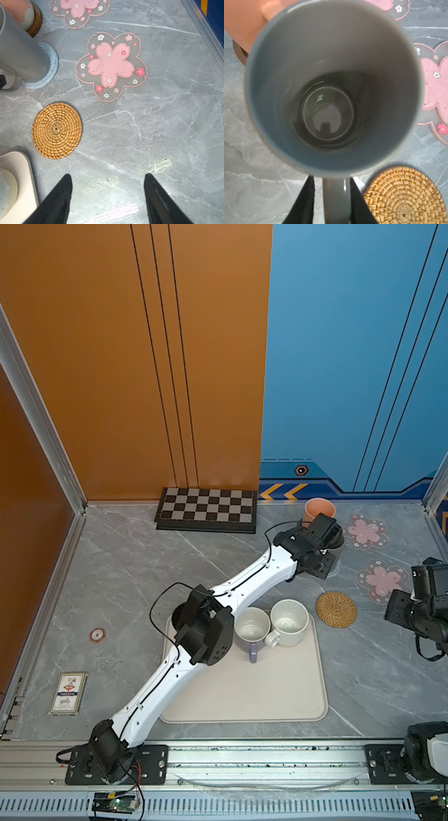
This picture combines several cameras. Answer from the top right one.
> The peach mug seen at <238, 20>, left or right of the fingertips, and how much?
left 7.2 cm
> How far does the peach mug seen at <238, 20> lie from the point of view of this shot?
10.1 cm
